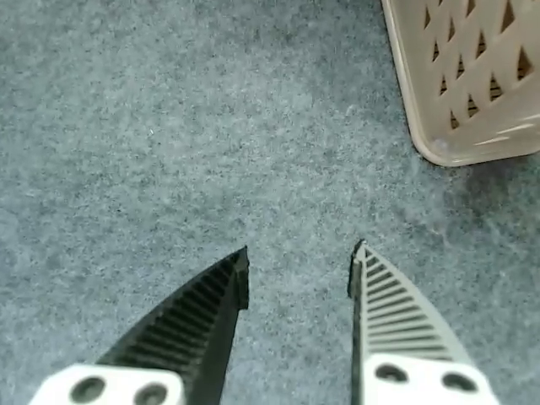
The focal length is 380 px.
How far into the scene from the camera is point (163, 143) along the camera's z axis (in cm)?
19.5

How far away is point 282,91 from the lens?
0.198m

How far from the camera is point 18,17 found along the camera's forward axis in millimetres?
208

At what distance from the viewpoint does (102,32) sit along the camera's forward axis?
0.674 ft

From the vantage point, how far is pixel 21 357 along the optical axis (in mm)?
181

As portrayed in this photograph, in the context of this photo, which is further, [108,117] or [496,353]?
[108,117]

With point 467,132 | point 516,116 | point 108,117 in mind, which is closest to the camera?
point 516,116

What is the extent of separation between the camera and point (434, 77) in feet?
0.546

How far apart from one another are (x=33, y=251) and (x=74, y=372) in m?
0.139

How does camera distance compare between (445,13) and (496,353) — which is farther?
(496,353)

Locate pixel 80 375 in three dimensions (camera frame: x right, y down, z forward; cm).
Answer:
(-3.6, 3.3, 7.3)

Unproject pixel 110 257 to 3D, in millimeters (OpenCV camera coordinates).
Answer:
(-78, 27, 187)

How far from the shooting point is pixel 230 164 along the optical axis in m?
0.193

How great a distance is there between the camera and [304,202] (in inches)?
7.44

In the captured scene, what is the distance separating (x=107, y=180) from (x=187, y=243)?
0.052 m

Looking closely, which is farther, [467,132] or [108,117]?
[108,117]

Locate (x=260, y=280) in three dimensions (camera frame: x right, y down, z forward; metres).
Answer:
(-0.004, 0.038, 0.184)

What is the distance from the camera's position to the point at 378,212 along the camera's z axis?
0.187 m

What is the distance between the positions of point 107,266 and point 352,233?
0.120 metres

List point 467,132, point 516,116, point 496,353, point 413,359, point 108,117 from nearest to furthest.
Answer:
point 413,359
point 516,116
point 467,132
point 496,353
point 108,117

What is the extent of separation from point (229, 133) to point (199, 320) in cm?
11.8

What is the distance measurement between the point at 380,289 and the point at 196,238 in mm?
106

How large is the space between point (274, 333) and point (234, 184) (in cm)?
7.5
